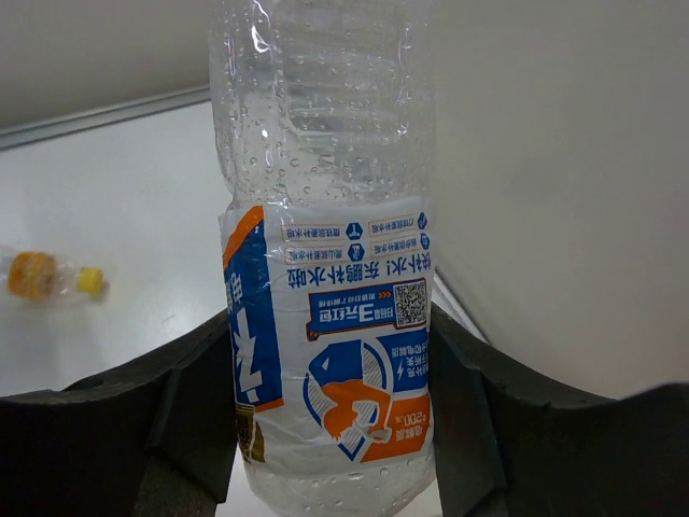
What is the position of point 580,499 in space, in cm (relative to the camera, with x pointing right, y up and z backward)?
(2.5, -2.7, -4.7)

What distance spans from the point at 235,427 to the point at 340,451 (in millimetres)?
31

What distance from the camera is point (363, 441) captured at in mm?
100

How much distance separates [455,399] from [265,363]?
0.142 feet

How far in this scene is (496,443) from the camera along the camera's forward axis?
6.3 centimetres

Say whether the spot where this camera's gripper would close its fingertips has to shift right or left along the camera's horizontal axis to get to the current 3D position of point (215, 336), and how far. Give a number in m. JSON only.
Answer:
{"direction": "left", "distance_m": 0.028}

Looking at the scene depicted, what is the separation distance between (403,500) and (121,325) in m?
0.513

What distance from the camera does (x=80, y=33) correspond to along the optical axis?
0.650 metres

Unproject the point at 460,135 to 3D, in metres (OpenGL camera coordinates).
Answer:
(0.124, 0.140, -0.493)

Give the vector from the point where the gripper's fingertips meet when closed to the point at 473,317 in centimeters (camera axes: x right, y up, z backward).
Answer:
(17.6, -6.9, -45.6)

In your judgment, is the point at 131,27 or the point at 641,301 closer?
the point at 641,301

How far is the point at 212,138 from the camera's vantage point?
2.328ft

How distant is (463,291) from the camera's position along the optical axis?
1.981 feet

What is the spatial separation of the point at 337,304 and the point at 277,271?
0.016 m

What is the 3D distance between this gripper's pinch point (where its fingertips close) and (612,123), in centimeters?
31.2

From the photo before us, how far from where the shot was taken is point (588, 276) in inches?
16.22

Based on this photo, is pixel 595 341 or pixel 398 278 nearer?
pixel 398 278

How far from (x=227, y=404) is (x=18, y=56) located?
78.6cm

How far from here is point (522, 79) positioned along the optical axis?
394 millimetres

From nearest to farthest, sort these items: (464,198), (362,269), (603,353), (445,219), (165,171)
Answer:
(362,269) → (603,353) → (464,198) → (445,219) → (165,171)

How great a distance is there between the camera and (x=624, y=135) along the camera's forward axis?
1.089ft

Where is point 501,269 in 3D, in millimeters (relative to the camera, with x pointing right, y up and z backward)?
(180, -18, -518)

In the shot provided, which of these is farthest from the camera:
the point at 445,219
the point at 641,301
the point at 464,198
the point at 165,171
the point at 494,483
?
the point at 165,171

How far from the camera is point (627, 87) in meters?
0.318

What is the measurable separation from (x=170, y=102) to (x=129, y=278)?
0.367 meters

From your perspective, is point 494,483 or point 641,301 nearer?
point 494,483

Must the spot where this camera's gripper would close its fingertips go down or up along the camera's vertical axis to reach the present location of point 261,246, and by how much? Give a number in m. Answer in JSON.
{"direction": "up", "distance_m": 0.021}
